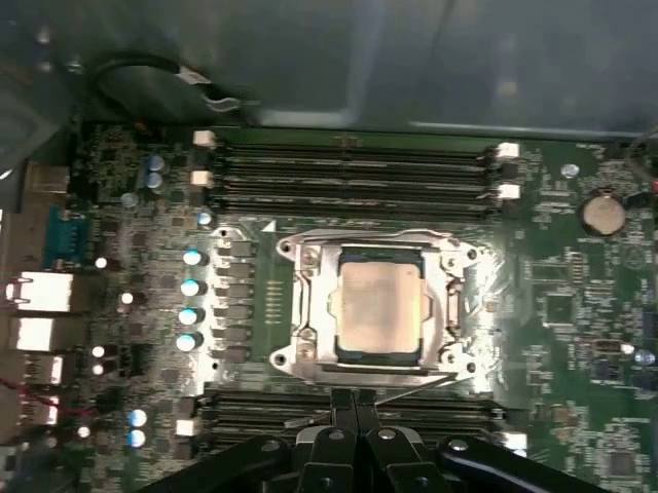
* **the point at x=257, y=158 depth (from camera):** 8.3 inches
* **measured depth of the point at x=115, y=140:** 8.3 inches
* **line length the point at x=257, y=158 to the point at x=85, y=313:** 4.5 inches
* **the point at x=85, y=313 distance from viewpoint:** 7.8 inches
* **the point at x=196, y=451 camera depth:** 7.2 inches
